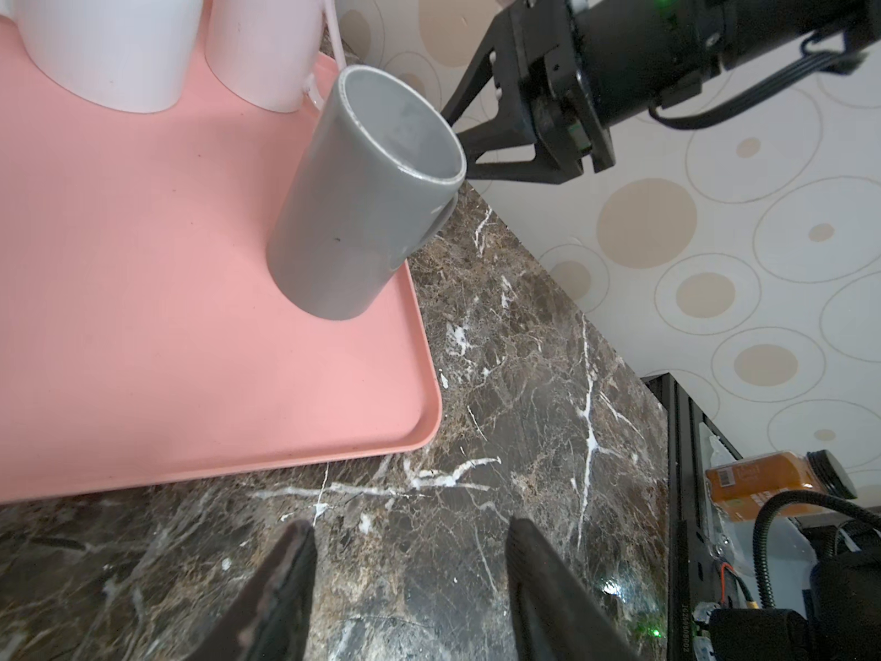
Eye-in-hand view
Approach-axis distance from fingertips to the grey mug at (369, 202), please. Give it in m. Just the number. 0.125
Looking down from my wrist, is the grey mug at (369, 202) off to my left? yes
How far must the end effector move forward until its tips are level with the white mug at (113, 49) in m? Just the number. 0.188
